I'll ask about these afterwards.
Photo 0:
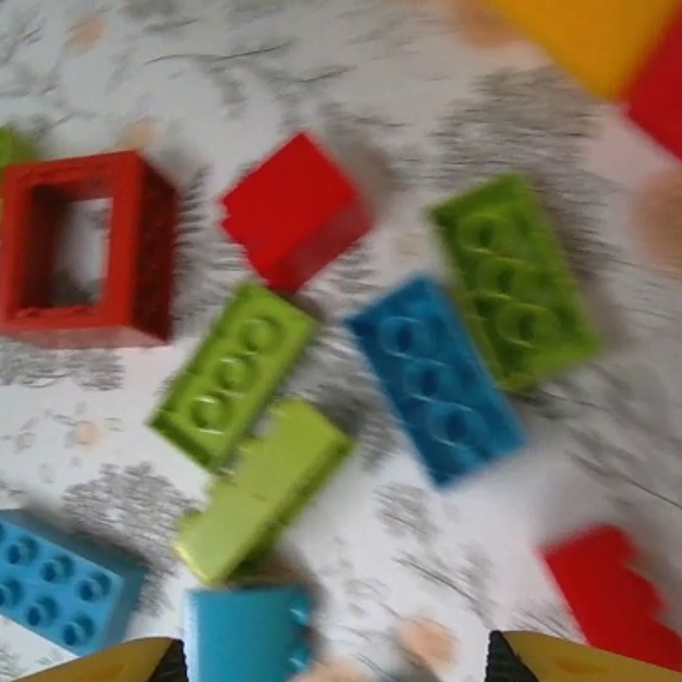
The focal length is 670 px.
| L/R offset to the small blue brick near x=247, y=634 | 26 mm to the left |
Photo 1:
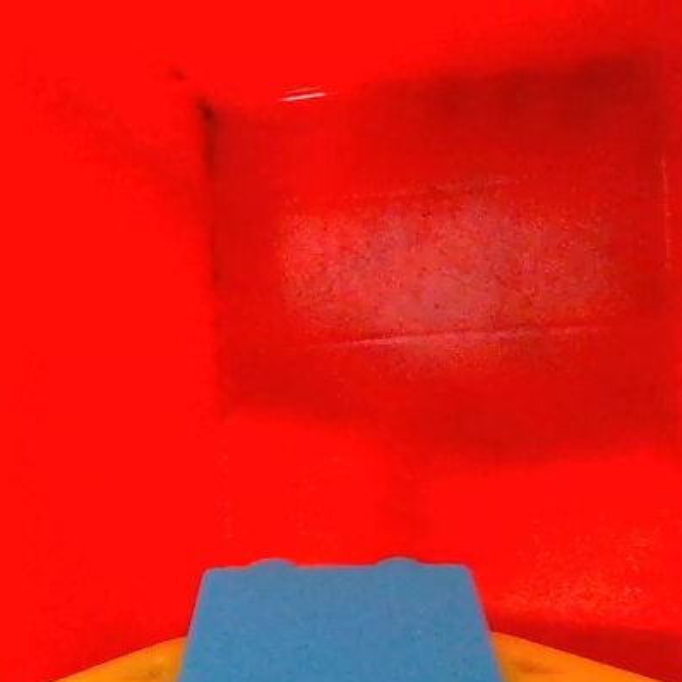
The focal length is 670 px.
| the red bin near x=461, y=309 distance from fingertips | 79 mm |
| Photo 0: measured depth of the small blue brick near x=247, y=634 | 208 mm |
